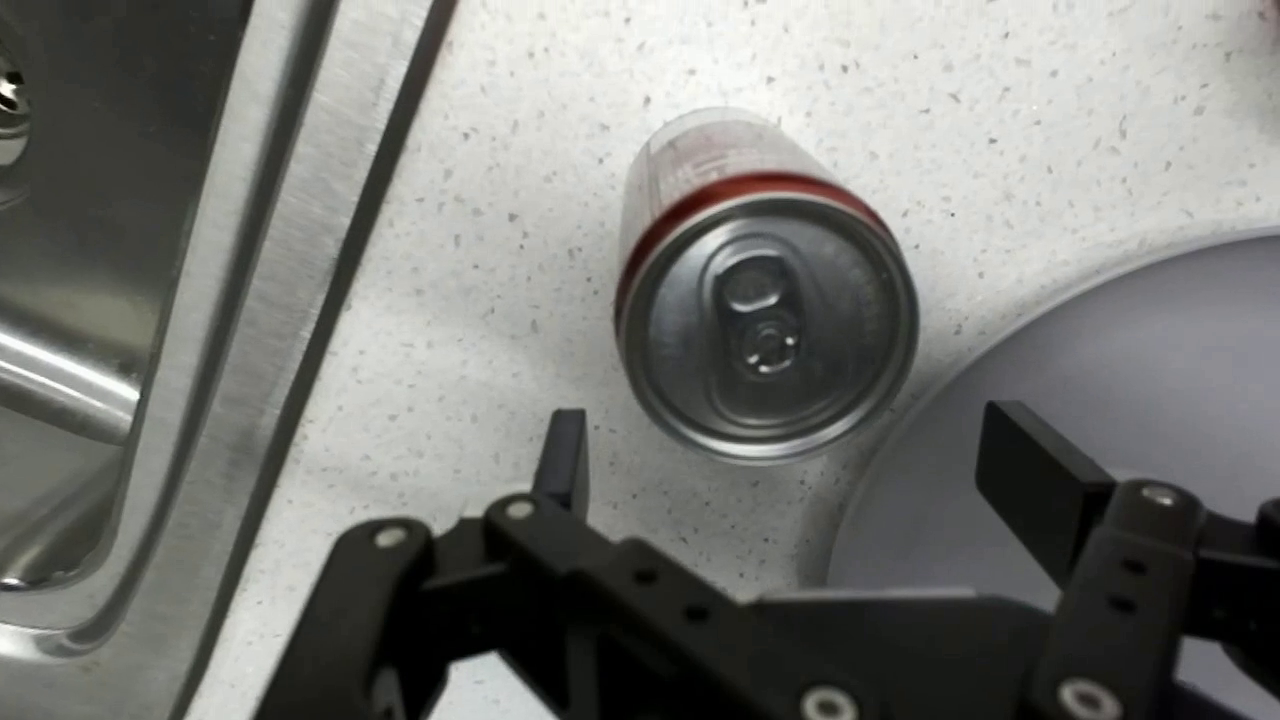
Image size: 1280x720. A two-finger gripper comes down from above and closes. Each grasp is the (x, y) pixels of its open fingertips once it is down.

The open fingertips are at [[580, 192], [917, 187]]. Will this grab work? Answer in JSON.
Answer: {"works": true}

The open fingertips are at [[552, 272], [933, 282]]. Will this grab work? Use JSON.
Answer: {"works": true}

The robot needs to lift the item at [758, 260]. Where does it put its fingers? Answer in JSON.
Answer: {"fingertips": [[583, 344], [918, 208]]}

